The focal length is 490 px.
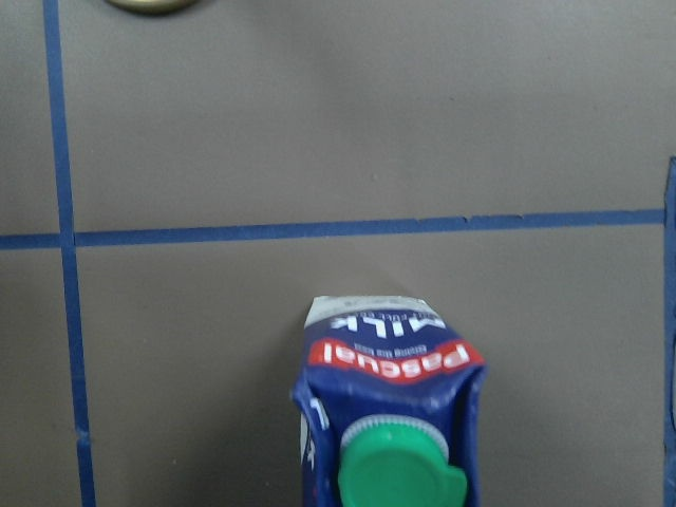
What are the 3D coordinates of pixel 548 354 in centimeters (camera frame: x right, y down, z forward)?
(14.1, 6.6, 33.0)

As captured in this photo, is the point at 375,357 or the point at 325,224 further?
the point at 325,224

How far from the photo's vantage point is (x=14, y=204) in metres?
0.327

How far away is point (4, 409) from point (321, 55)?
322 millimetres

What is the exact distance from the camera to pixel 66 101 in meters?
0.323

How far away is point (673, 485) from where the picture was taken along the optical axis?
0.335 metres

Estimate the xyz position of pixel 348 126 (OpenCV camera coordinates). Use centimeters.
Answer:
(0.6, -8.5, 32.2)

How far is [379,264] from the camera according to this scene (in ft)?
1.073

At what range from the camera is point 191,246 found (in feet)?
1.075

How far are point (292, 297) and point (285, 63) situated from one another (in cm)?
15.3

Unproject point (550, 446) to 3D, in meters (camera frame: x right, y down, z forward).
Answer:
(0.144, 0.129, 0.334)

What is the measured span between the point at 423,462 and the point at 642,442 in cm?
27.8

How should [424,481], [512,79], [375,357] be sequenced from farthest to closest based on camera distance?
1. [512,79]
2. [375,357]
3. [424,481]

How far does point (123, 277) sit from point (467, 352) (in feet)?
0.826

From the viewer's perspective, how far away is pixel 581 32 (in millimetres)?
317

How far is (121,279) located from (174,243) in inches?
1.71

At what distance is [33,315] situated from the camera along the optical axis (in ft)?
1.087

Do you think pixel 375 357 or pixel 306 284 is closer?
pixel 375 357

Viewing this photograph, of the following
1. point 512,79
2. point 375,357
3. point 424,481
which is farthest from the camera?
point 512,79

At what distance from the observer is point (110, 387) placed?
33.4 cm

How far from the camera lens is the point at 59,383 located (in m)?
0.334

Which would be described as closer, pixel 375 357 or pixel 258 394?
pixel 375 357

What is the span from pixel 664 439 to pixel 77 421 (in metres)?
0.401
